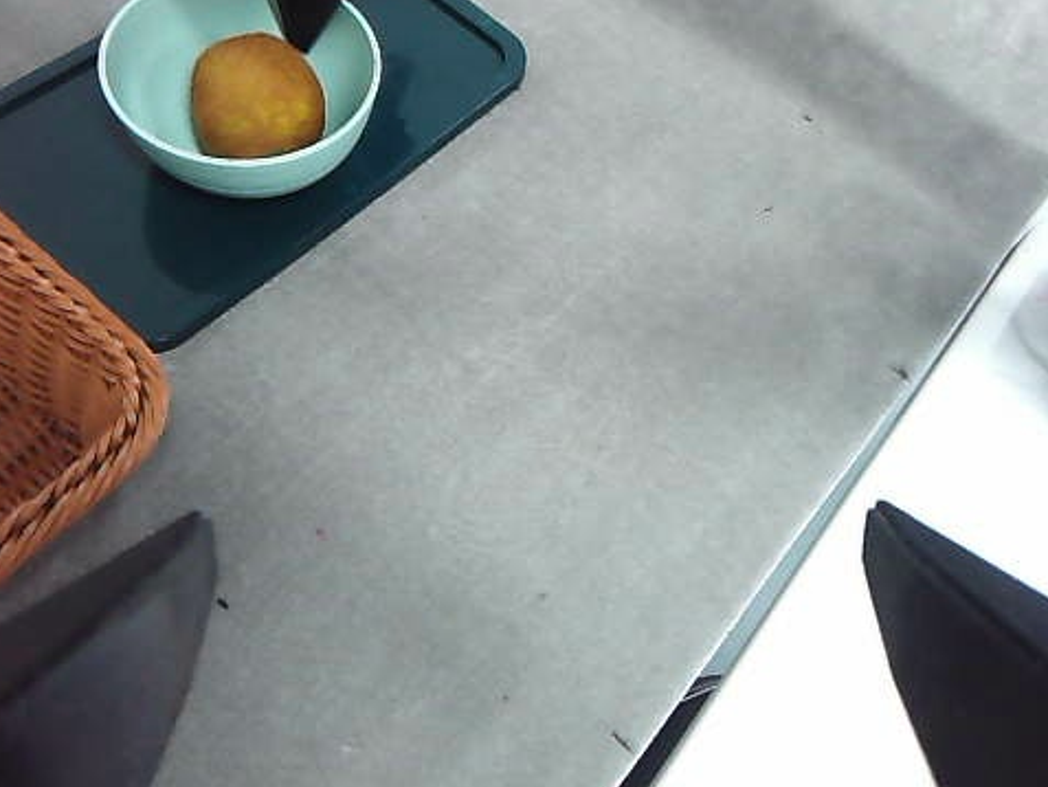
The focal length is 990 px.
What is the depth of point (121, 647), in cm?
9.9
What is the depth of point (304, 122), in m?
0.459
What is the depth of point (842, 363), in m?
0.478
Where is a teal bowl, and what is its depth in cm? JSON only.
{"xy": [192, 9], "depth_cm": 47.3}
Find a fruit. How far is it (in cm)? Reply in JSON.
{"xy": [255, 91], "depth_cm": 45.2}
